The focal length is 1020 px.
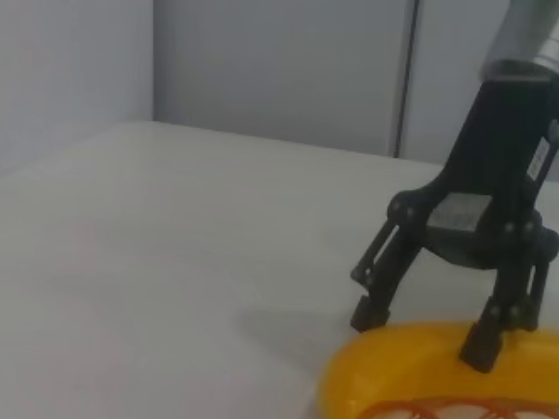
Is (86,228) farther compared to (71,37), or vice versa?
(71,37)

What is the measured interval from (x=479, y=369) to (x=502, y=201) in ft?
0.26

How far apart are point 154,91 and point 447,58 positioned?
0.28 metres

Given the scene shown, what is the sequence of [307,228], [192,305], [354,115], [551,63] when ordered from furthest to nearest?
[354,115] → [307,228] → [192,305] → [551,63]

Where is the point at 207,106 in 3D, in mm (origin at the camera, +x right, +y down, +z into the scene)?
(-68, -97, 971)

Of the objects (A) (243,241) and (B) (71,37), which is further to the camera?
(B) (71,37)

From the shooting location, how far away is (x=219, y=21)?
37.02 inches

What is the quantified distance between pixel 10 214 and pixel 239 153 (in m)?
0.23

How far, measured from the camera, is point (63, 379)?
486 millimetres

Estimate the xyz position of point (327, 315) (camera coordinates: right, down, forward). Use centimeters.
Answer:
(2.7, 5.9, 57.0)

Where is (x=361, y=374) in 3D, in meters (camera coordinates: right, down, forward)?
(0.036, 0.074, 0.455)

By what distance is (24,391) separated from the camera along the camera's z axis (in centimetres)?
47.4

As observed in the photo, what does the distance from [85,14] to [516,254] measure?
0.48 m

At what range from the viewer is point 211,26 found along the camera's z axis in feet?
3.10

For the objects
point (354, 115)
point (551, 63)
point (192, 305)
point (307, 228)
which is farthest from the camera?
point (354, 115)

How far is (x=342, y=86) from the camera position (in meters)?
0.92

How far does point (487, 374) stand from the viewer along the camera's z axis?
47.7cm

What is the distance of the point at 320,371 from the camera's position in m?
0.51

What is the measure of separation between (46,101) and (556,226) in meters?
0.39

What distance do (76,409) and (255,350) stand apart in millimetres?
103

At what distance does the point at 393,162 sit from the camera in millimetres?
858

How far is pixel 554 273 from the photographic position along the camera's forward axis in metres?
0.65

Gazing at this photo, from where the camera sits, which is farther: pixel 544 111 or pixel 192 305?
pixel 192 305
